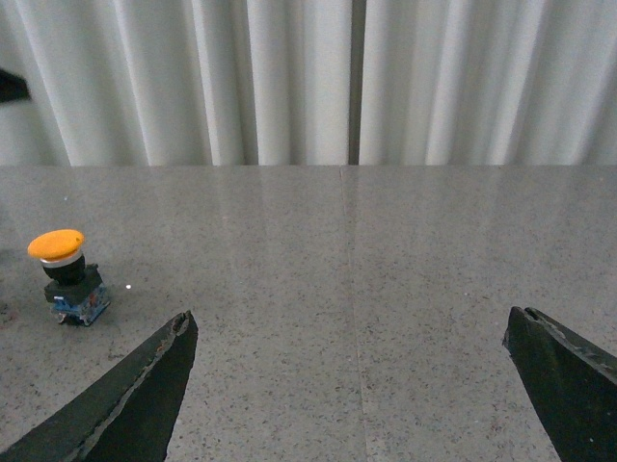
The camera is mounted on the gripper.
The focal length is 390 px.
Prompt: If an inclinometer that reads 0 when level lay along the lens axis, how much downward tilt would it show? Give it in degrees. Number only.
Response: 30

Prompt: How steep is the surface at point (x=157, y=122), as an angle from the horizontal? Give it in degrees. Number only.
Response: 86

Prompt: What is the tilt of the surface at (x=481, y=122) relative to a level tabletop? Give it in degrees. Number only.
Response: 90

